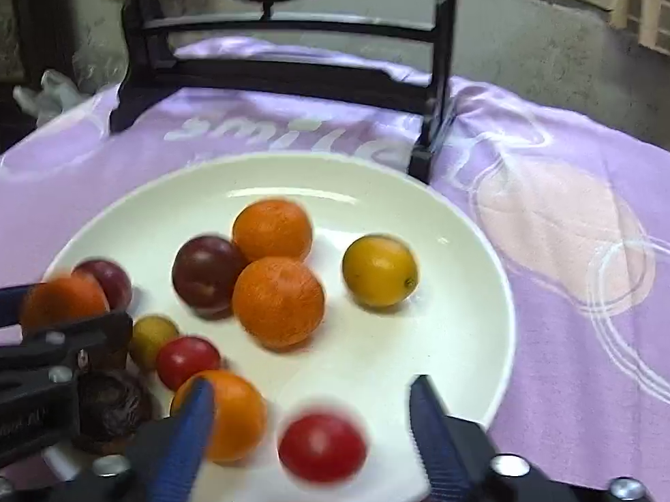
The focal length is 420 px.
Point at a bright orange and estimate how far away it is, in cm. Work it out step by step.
Position in the image: (278, 301)
Edges: (243, 269), (313, 332)
Size in the image = √((313 − 243)² + (332 − 269)²) = 94 px
Actual size ≈ 4.4 cm
Depth = focal length × actual size ÷ size in the image = 420 × 4.4 ÷ 94 = 19.7 cm
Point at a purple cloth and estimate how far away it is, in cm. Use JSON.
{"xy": [623, 224], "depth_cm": 25.8}
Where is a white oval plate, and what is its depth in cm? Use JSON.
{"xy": [452, 332], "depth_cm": 20.3}
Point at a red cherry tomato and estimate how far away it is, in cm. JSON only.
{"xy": [324, 449], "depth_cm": 13.4}
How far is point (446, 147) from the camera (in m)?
0.352
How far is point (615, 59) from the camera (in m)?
0.647
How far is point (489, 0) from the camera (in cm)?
70.8
